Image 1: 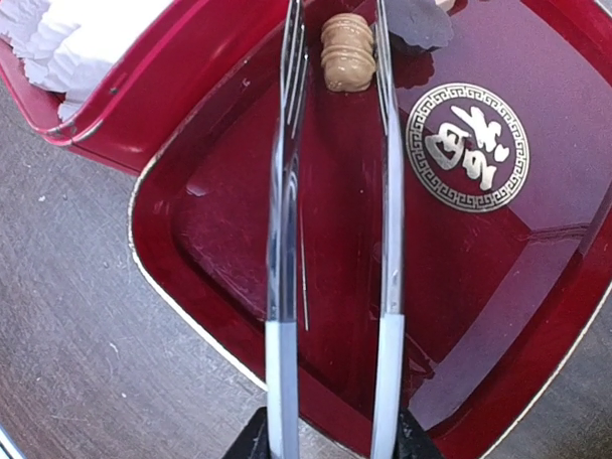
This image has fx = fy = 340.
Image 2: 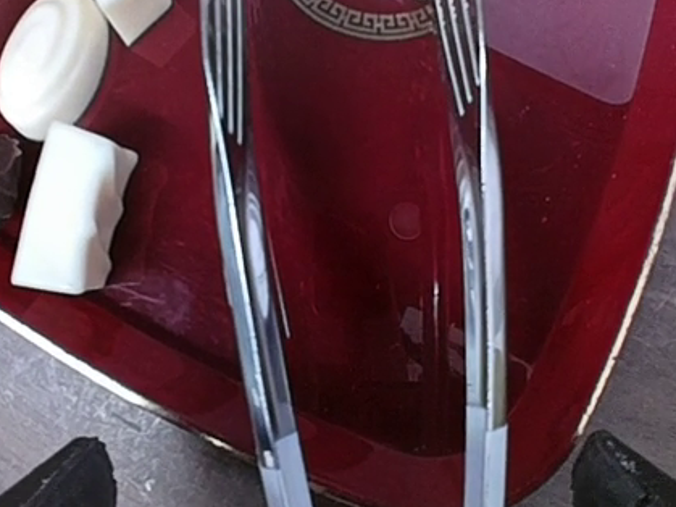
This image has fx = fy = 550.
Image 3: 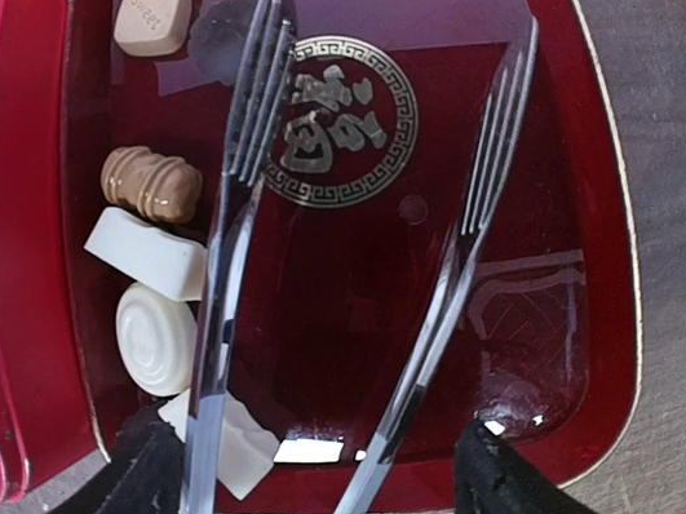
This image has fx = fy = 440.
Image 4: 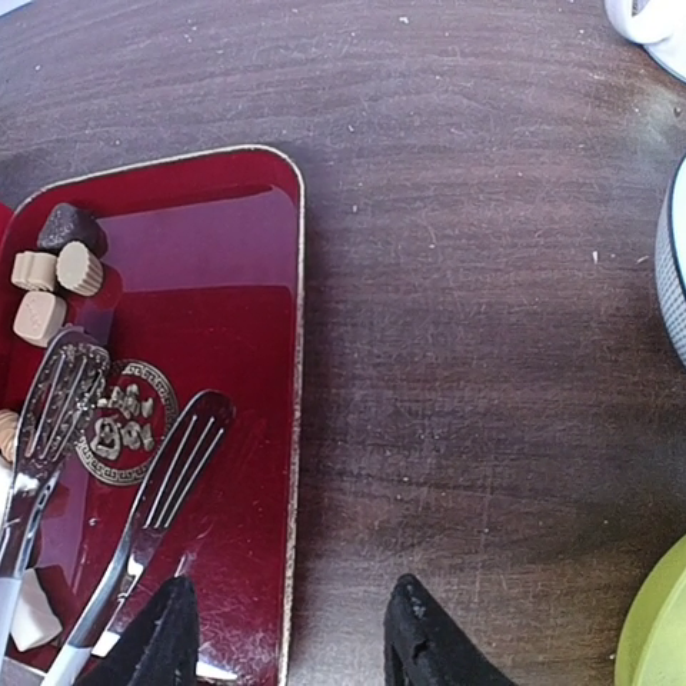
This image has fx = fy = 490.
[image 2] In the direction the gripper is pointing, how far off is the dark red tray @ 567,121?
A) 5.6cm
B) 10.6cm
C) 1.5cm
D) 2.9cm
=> A
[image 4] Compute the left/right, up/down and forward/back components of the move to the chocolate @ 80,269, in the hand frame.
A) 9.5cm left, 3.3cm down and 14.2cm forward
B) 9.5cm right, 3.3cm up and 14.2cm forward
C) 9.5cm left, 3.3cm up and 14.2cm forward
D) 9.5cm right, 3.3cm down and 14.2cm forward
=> C
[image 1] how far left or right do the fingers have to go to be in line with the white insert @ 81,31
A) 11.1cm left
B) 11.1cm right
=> A
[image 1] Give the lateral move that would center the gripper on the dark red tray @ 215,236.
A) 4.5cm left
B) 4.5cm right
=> A
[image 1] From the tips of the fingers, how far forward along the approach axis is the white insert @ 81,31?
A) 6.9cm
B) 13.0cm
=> A
